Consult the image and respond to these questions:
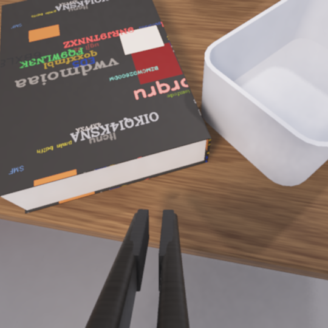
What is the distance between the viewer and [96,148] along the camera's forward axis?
0.542 ft

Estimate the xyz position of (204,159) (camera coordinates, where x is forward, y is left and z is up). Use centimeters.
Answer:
(19.2, -3.1, 0.3)

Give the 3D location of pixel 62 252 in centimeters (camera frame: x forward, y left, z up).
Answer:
(93.8, 36.6, -32.1)

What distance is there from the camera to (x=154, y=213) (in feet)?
0.582

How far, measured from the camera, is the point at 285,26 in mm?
213

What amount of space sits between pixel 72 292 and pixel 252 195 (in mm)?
892

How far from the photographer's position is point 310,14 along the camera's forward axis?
0.220 meters

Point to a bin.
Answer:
[300,81]

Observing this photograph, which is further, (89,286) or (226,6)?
(89,286)

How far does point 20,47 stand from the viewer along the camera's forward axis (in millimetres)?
217

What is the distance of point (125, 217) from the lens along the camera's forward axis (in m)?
0.178

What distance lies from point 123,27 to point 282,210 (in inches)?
7.67

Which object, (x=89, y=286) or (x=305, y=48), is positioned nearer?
(x=305, y=48)

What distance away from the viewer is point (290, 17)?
208mm

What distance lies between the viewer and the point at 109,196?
0.611 ft

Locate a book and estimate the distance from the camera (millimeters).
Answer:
(89, 101), 184 millimeters

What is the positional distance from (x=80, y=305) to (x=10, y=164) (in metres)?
0.852

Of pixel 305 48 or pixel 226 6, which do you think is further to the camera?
pixel 226 6

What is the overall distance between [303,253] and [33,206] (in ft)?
0.606
